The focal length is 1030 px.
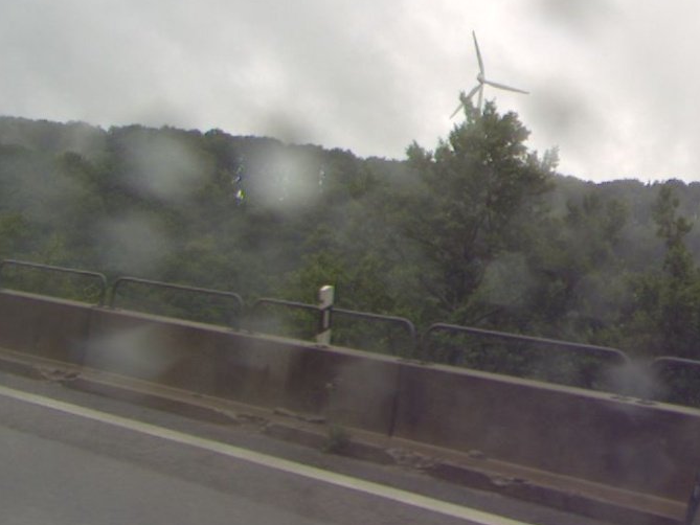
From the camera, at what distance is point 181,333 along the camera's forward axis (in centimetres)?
1242

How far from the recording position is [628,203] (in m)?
20.7

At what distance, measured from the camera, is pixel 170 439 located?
9478mm

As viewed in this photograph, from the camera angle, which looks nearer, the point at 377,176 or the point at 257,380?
the point at 257,380

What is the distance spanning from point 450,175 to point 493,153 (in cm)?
356

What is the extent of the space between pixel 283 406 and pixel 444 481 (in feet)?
9.75

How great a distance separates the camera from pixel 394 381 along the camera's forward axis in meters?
10.1

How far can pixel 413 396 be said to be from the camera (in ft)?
32.5

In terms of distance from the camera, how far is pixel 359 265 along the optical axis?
61.5 feet

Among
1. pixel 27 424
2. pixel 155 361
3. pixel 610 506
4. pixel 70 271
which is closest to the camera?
pixel 610 506

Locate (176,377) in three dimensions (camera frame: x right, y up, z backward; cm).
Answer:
(-188, -124, -1238)

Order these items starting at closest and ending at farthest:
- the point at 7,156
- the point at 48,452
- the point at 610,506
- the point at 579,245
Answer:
the point at 610,506 < the point at 48,452 < the point at 579,245 < the point at 7,156

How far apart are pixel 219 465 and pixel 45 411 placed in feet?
8.65

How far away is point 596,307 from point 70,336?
31.5ft

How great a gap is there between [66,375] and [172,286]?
4.86ft

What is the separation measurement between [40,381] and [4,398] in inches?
66.7

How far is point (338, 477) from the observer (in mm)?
8393

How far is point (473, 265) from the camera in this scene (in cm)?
2114

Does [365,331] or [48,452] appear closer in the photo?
[48,452]

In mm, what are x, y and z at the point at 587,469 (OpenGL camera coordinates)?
(1961, -1670, -8457)

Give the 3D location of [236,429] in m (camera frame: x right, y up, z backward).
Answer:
(-1.05, -1.55, -10.43)

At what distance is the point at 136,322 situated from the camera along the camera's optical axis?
42.5ft
